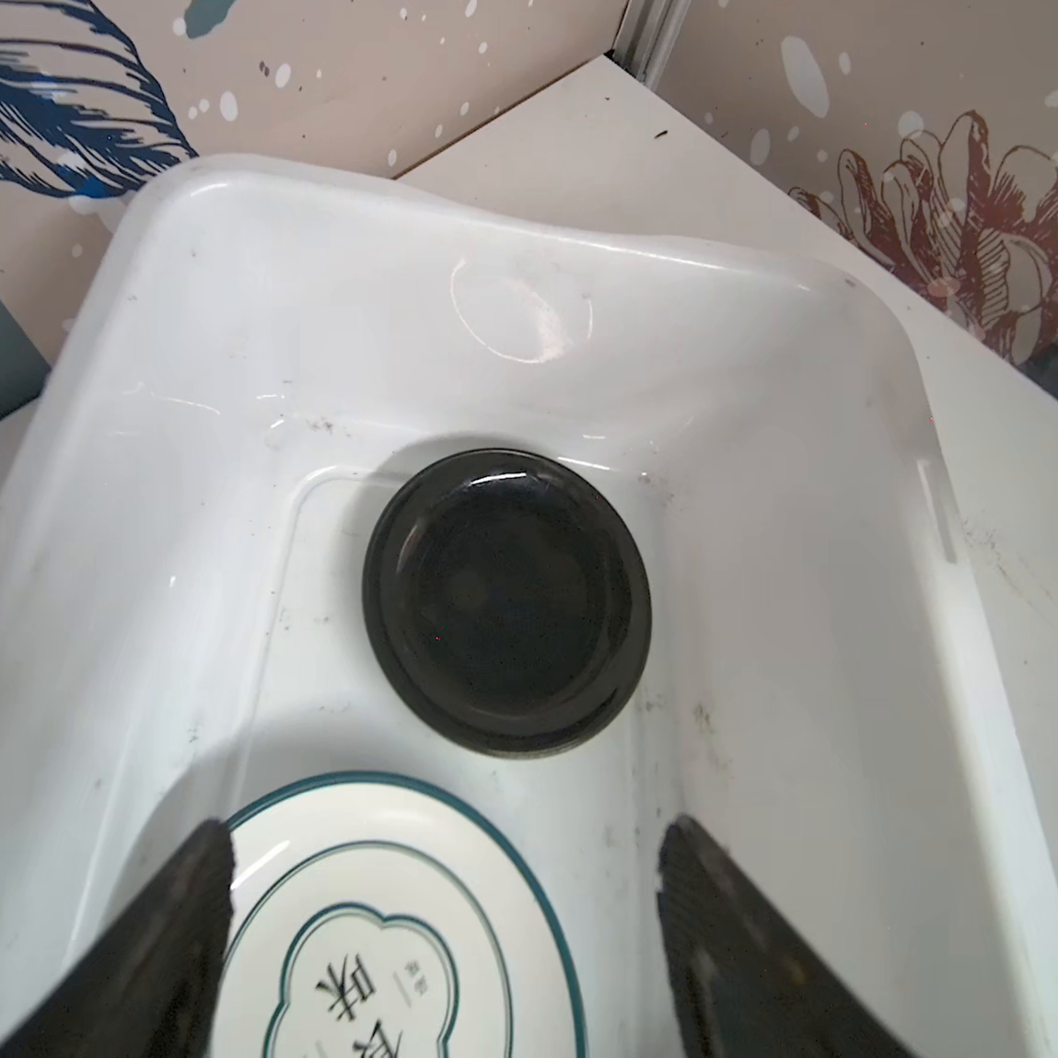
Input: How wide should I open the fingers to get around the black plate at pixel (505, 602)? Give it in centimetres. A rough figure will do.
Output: 15 cm
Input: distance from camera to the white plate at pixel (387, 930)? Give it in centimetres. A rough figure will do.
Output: 26 cm
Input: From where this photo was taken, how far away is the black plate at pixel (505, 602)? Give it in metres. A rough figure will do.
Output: 0.33 m
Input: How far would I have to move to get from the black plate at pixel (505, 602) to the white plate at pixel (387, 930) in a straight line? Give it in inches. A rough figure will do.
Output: 6 in
